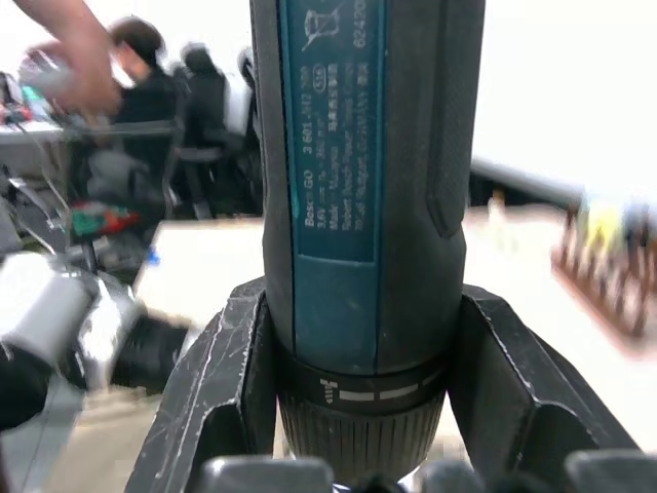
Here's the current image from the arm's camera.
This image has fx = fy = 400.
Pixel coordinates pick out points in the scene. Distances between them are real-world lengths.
What is the distance between the spot at (342,448) and the spot at (80,439), measured point to point?
314 millimeters.

Quick one: depth of the spot at (384,424)?
73 millimeters.

Checking: how far is the spot at (594,212) from my camera right now?
663 millimeters.

How far is the spot at (80,439) from me, looking through this camera?
302 millimeters.

Does the spot at (74,270) or the spot at (407,302) sit farther from the camera?
The spot at (74,270).

